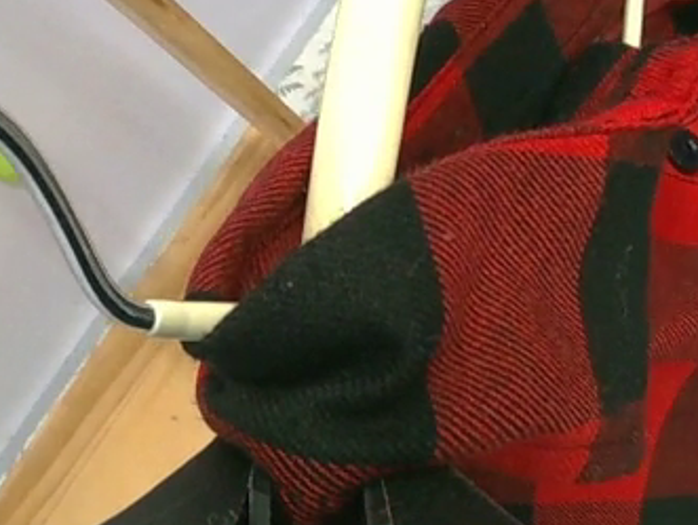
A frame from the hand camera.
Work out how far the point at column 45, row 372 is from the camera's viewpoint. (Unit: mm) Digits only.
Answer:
745
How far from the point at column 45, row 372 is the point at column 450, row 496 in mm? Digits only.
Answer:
721
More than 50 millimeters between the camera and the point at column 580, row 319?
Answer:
Yes.
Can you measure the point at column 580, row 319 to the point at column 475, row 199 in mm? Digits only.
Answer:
25
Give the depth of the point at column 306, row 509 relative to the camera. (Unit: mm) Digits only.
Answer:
89
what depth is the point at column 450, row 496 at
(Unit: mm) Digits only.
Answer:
89
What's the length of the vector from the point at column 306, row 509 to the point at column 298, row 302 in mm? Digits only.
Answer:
23
